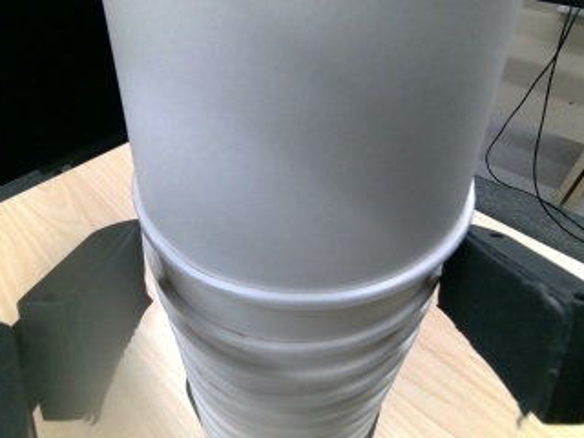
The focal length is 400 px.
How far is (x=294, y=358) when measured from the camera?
0.265ft

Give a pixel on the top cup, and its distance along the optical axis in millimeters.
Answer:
(300, 137), 52 millimeters

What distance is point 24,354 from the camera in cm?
6.1

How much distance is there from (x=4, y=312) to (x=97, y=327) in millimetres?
398

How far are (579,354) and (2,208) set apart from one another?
0.58 meters

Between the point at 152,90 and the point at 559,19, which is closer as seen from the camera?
the point at 152,90

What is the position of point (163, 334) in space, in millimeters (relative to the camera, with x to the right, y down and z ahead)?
(-119, 107, 358)

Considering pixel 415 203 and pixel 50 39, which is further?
pixel 50 39

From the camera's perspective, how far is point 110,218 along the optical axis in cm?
46.4

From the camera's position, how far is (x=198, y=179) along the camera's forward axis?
0.194 feet

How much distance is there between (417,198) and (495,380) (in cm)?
34.1

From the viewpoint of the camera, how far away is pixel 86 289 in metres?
0.07

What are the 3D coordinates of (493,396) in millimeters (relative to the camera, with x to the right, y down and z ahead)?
(160, 142, 330)

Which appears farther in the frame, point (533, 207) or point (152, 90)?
point (533, 207)

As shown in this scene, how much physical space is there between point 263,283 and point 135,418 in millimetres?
304

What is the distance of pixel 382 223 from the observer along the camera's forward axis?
0.06m

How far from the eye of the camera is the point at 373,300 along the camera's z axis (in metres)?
0.07

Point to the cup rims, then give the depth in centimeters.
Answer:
[281, 364], 8.2 centimeters

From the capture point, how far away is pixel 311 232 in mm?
62
